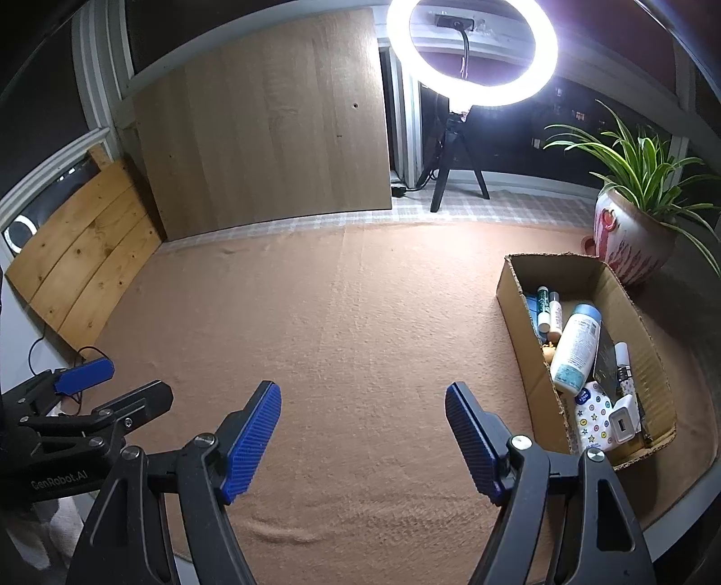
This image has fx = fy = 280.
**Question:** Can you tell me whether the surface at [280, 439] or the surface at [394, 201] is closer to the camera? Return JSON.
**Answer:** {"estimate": "surface at [280, 439]"}

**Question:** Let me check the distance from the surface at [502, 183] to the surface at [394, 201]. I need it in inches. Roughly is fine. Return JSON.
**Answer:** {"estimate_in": 11}

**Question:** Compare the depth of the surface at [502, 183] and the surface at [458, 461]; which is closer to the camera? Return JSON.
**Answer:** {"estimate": "surface at [458, 461]"}

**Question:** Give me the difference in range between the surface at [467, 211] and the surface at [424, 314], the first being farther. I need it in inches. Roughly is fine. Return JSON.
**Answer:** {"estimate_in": 6}

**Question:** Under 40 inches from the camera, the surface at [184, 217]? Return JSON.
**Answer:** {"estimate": true}

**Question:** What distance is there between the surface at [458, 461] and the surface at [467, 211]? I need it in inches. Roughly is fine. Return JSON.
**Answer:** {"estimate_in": 17}

